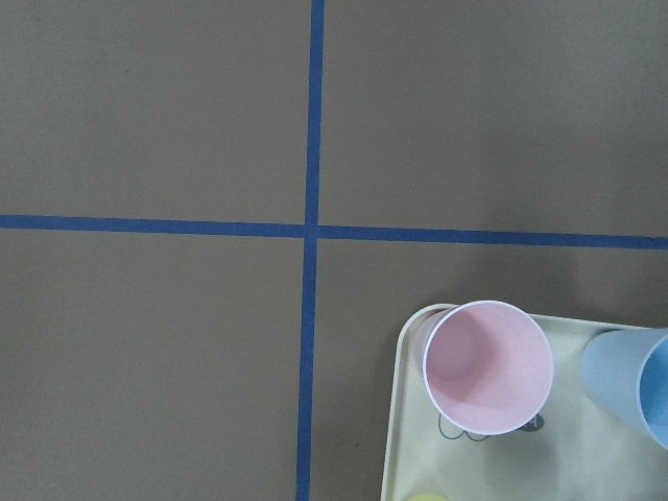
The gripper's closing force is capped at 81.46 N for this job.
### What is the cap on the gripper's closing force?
81.46 N

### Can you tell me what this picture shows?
A grey-brown surface is divided by two crossing blue lines, with a pale tray at the lower right holding a pink cup, a light blue cup and part of something yellow-green.

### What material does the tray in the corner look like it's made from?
Plastic

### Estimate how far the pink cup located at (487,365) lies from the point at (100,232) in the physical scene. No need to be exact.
300mm

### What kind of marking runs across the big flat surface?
Blue lines forming a cross

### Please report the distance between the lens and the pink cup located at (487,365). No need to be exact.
351mm

